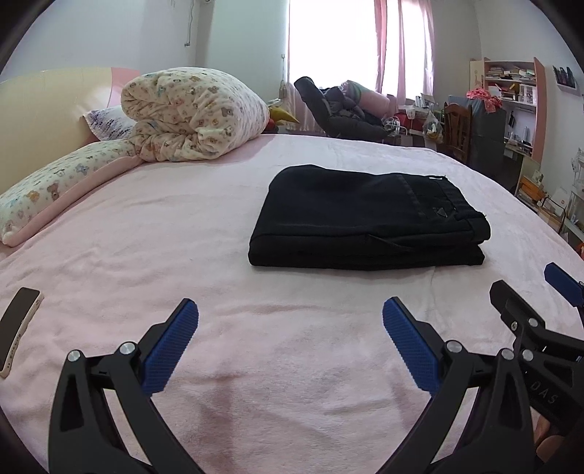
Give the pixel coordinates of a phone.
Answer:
(16, 325)

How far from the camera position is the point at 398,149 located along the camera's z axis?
100.5 cm

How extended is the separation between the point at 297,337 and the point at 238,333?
0.149 ft

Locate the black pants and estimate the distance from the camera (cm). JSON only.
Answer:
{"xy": [365, 219], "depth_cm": 26.0}

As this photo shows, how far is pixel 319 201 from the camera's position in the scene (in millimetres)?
293

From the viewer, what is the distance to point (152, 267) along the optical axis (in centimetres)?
21.8

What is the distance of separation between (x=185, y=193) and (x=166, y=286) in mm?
269

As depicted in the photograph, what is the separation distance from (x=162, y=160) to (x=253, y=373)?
2.518ft

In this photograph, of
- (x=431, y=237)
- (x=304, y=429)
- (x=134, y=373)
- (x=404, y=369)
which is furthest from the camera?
(x=431, y=237)

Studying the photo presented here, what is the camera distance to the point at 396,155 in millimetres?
864

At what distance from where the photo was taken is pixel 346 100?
1389mm

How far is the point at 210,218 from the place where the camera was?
1.054 ft

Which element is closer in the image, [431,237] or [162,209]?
[431,237]

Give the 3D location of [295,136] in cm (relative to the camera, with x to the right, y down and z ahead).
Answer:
(2.2, -53.4, 109.4)

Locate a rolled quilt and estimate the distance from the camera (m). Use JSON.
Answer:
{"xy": [193, 113], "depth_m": 0.587}

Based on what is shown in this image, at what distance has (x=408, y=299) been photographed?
0.638ft

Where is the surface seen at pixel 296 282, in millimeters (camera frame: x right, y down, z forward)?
(5, 42, 212)

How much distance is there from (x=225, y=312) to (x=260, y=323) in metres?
0.03

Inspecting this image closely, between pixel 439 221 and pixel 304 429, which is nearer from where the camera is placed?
pixel 304 429

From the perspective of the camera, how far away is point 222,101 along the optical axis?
1.912 feet
